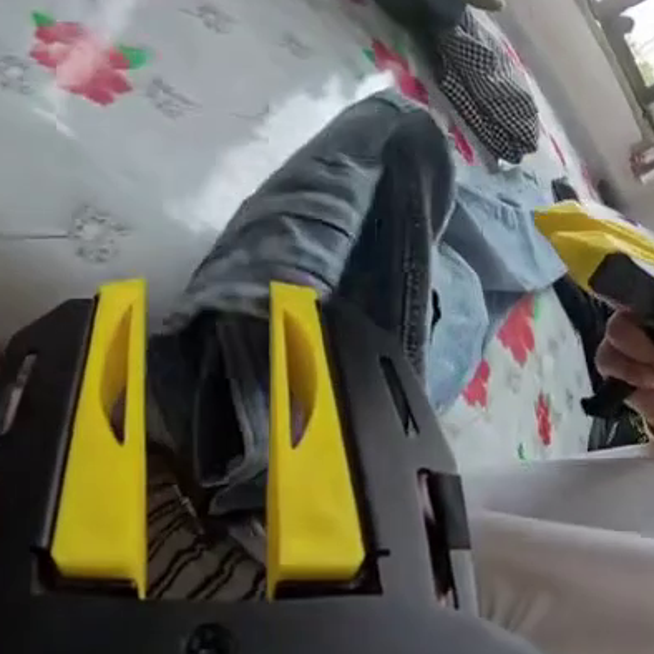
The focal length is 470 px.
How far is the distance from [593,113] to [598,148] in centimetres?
24.4

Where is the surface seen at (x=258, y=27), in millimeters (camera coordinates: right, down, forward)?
(-68, -354, 478)

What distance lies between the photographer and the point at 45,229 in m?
0.246

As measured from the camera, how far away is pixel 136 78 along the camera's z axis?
0.326 m

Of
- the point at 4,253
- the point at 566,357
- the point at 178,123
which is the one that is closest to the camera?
the point at 4,253

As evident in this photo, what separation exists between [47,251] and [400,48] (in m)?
0.797

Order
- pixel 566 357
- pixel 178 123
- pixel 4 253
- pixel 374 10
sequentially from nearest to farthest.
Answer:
pixel 4 253, pixel 178 123, pixel 374 10, pixel 566 357

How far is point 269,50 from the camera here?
0.479 m

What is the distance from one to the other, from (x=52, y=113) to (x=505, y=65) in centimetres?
92.5

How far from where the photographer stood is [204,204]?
347mm

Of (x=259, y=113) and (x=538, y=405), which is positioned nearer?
(x=259, y=113)

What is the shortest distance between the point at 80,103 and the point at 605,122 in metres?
2.950

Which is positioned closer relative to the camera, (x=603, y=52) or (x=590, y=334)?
(x=590, y=334)

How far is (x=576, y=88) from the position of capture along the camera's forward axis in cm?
222.6

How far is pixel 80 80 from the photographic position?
0.935 feet

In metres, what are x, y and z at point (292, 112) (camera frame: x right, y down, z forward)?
(-0.030, -0.234, 0.476)

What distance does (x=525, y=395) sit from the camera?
75.4cm

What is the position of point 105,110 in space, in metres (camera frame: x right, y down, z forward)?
(-0.161, -0.163, 0.296)

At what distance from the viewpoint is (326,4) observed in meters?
0.637

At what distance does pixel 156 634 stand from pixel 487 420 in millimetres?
633

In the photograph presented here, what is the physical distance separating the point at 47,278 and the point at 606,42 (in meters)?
2.864

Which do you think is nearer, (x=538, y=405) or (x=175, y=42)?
(x=175, y=42)

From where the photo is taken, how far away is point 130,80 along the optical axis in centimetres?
32.1
